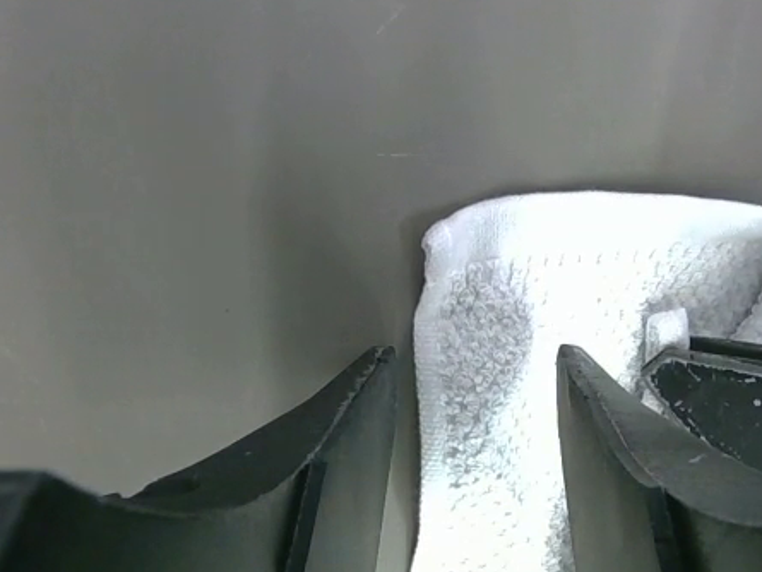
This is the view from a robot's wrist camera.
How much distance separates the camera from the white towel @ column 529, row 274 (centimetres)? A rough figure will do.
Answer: 16 cm
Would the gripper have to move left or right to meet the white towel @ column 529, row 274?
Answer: Right
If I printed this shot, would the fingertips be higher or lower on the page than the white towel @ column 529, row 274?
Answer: Lower
